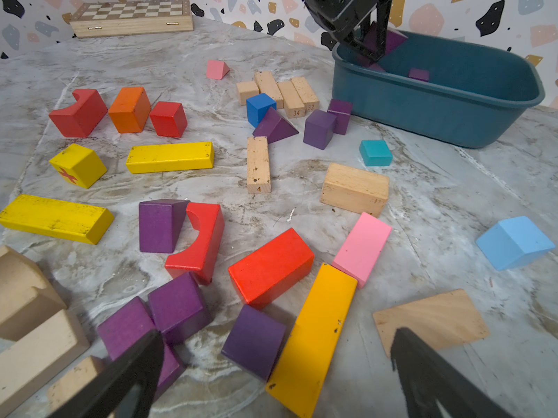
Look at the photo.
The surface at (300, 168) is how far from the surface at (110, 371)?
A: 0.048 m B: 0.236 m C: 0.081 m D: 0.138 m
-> B
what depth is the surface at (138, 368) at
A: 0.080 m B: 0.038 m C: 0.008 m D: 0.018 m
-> A
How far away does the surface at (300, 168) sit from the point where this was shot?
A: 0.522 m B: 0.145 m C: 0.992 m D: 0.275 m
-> D
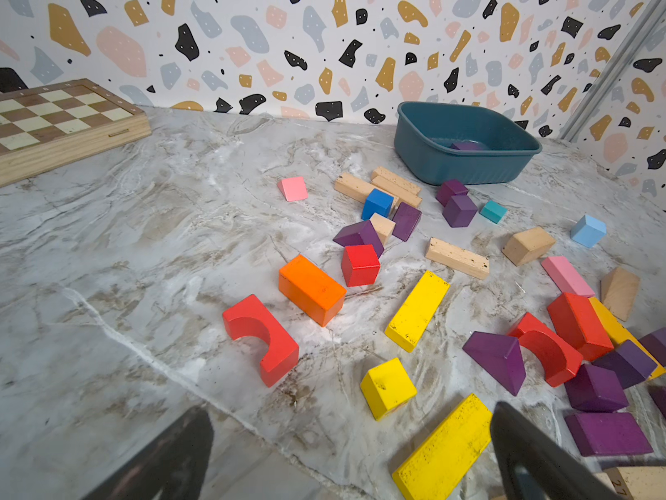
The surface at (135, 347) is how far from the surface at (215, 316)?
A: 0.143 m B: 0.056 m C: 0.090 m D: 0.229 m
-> B
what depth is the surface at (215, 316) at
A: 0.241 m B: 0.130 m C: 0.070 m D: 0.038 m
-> A
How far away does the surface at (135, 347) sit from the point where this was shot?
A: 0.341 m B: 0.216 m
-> B
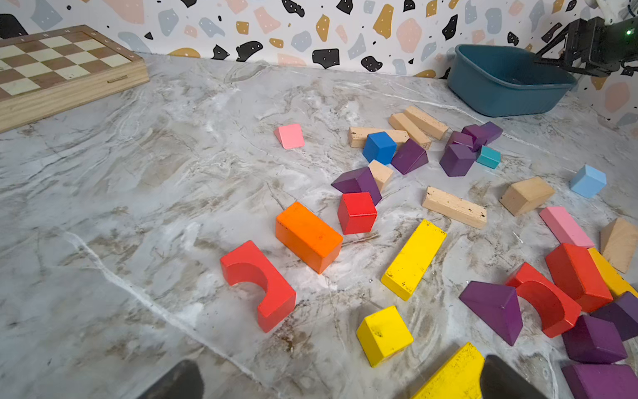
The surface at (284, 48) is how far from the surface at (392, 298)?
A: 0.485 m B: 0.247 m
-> A
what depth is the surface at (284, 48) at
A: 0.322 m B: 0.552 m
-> B
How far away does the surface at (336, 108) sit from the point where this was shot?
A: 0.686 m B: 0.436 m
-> B
